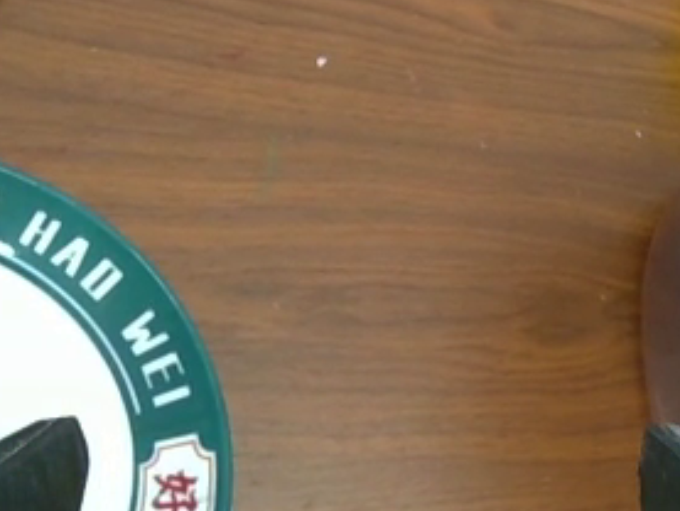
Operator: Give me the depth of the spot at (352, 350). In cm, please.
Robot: 38.7 centimetres
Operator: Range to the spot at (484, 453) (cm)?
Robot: 39.2 centimetres
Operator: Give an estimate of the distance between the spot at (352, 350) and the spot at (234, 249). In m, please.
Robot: 0.062 metres
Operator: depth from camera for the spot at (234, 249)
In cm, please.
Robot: 38.5 centimetres
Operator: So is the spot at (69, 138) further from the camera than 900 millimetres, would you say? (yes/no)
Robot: No
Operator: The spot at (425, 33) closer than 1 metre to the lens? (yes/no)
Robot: Yes
